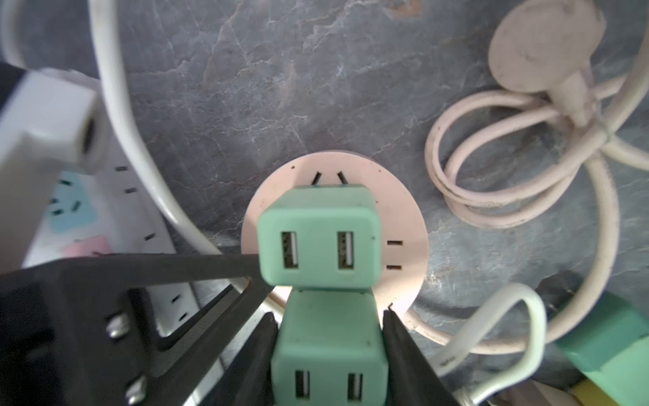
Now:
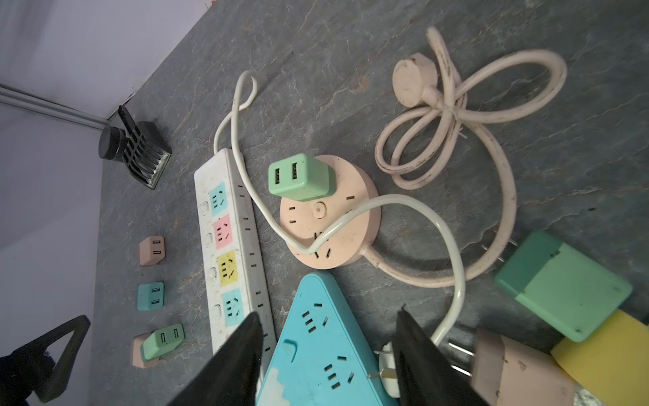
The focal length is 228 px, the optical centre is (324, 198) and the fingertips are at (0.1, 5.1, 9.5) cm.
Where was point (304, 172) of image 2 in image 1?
[375, 264]
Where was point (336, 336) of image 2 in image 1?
out of view
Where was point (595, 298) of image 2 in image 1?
out of view
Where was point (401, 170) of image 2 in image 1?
[481, 202]
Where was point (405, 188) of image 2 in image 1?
[471, 223]
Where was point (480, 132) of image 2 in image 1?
[597, 168]
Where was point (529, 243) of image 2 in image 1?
[621, 322]
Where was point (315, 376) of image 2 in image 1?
out of view
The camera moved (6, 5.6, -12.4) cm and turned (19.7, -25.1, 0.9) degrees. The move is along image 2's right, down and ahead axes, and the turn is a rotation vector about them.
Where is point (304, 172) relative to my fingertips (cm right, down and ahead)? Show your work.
Same point in image 1: (375, 264)
Lens distortion: small
Corrected for the turn = (375, 264) rotated by (-19.7, 25.1, -0.9) degrees = (532, 397)
Parallax in x = 532 - 304 = 228 px
Pixels from centre = 532 - 324 = 208 px
Depth = (focal length * move right - pixels from centre * move ahead) / parallax = (228 * 6 - 208 * (-12.4)) / 228 = (1368 - (-2579.2)) / 228 = 3947.2 / 228 = 17.3 cm
Right of the camera = (x - centre x) * depth / focal length = (304 - 324) * 17.3 / 228 = -1.5 cm
Down from the camera = (y - centre y) * depth / focal length = (172 - 198) * 17.3 / 228 = -2.0 cm
Offset = (right, down, depth) - fingertips = (-1.5, -2.0, 17.3) - (0.1, 5.1, 9.5) = (-1.6, -7.1, 7.8) cm
If I closed now, would that point be between the fingertips? no
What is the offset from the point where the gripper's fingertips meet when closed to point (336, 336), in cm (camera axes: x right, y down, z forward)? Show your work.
Same point in image 1: out of view, so can't triangulate
Estimated depth: about 19.1 cm
Right of the camera: about 0.9 cm
Down from the camera: about 10.8 cm
Offset = (right, down, depth) - fingertips = (0.9, 10.8, 19.1) - (0.1, 5.1, 9.5) = (0.8, 5.7, 9.6) cm
If I closed now, would that point be between the fingertips? no
